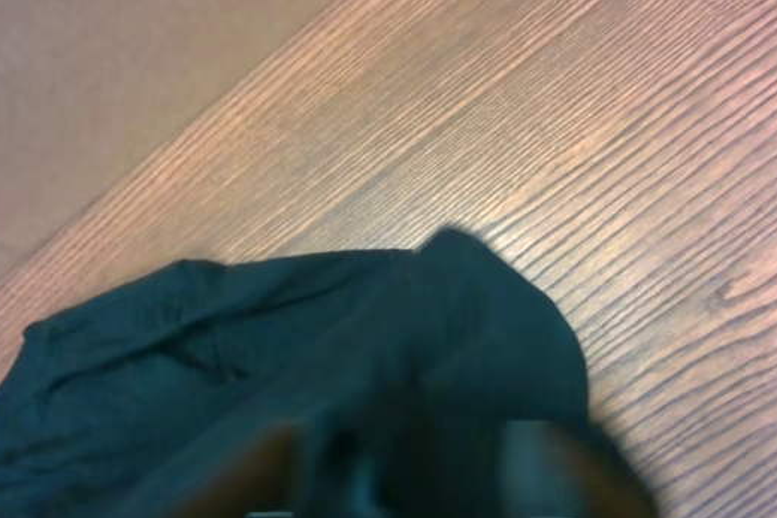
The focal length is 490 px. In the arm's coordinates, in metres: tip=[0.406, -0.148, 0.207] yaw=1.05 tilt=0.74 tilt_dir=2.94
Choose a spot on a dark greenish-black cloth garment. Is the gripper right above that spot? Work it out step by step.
Dark greenish-black cloth garment: pixel (362, 342)
Going straight down, the gripper lands at: (502, 413)
Error right in the picture ≈ -0.088 m
Error up in the picture ≈ 0.043 m
Picture right, in the arm's axes = (cos(yaw), sin(yaw)) = (cos(1.05), sin(1.05)) = (0.498, 0.867)
Picture up, in the arm's axes = (-sin(yaw), cos(yaw)) = (-0.867, 0.498)
Move = error right × picture right + error up × picture up = -0.088 × (0.498, 0.867) + 0.043 × (-0.867, 0.498) = (-0.081, -0.055) m
New position = tip + move = (0.406, -0.148) + (-0.081, -0.055) = (0.325, -0.203) m
Distance to move = √((-0.081)² + (-0.055)²) = 0.098 m
Lined up (within 0.02 m)? 0.098 ≥ 0.02, so no
